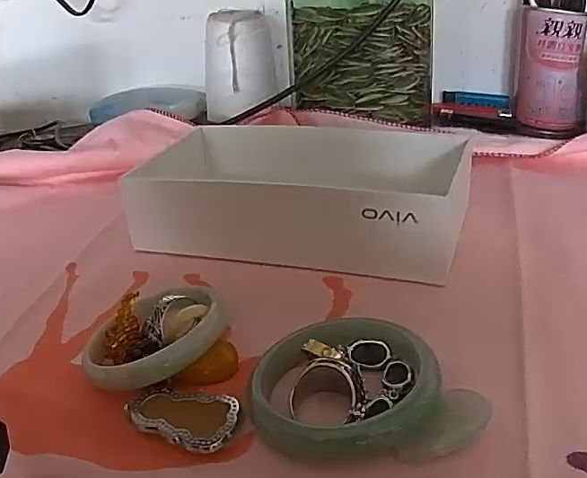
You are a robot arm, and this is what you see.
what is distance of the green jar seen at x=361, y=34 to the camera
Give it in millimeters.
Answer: 405 millimeters
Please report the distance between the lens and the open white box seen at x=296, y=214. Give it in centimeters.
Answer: 26.8 centimeters
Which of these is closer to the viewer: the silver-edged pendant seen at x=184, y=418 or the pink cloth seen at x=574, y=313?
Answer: The silver-edged pendant
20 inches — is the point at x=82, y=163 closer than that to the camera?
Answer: Yep
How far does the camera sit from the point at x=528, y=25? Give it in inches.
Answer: 17.4 inches
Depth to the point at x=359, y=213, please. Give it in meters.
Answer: 0.254 meters
